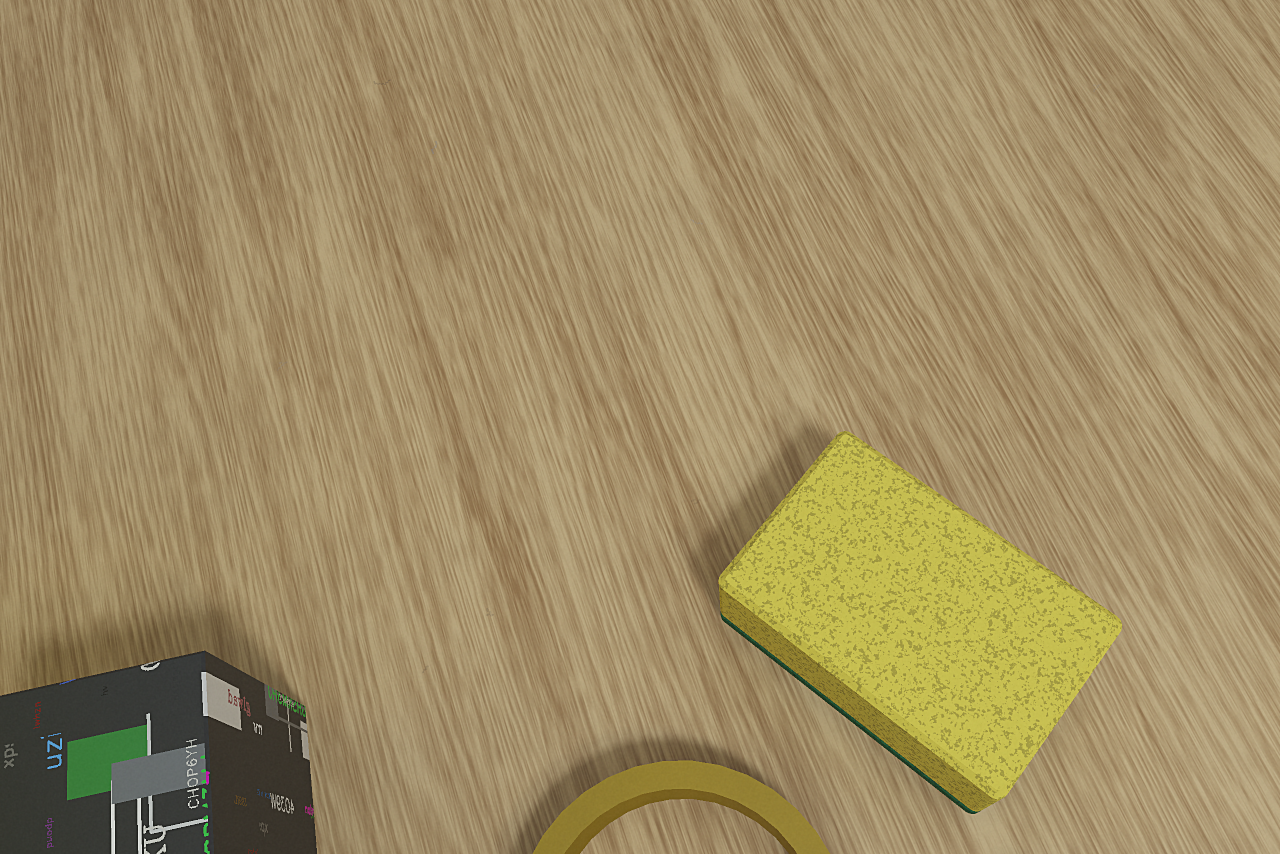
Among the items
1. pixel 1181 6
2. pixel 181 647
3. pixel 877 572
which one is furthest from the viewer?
pixel 1181 6

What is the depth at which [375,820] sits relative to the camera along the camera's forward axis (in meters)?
0.35

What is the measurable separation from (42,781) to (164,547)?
117 millimetres

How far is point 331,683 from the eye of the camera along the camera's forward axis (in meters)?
0.37

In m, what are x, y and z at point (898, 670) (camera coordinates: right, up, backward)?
(0.070, -0.066, -0.316)

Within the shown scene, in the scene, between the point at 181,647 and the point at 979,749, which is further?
the point at 181,647

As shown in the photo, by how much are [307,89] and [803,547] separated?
0.28 metres

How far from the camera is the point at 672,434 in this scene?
39.3 centimetres

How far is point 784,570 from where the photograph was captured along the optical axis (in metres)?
0.33

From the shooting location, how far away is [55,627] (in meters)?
0.38

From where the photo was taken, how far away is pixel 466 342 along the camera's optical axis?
16.30 inches

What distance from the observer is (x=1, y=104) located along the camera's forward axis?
477 millimetres

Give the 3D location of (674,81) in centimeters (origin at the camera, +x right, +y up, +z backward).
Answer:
(1.3, 13.5, -45.4)

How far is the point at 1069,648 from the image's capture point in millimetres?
315

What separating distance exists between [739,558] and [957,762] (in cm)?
7.9

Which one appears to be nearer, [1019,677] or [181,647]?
[1019,677]

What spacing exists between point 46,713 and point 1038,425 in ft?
1.00
